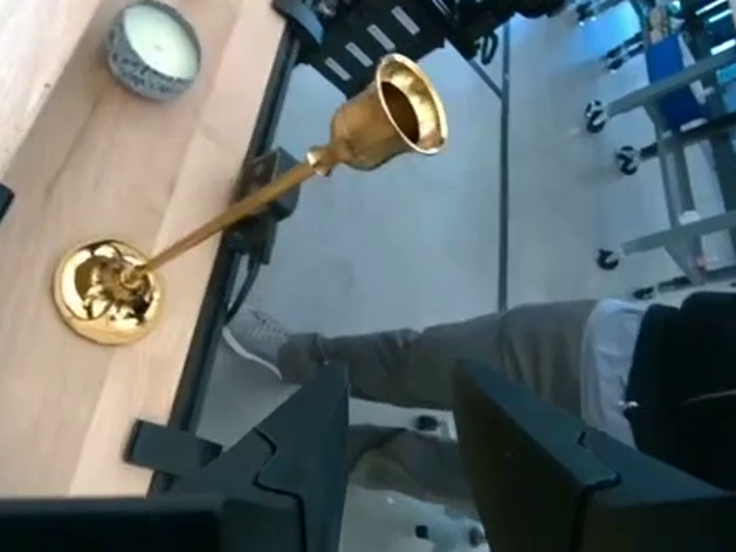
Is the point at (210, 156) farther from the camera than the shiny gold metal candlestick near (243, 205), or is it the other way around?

The point at (210, 156)

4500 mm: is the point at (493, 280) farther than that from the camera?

No

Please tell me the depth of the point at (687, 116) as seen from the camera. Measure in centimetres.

About 371.3 cm

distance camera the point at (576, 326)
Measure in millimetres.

About 850 mm

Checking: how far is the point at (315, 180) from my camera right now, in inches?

About 68.0 in

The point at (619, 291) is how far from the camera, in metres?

About 3.429 m

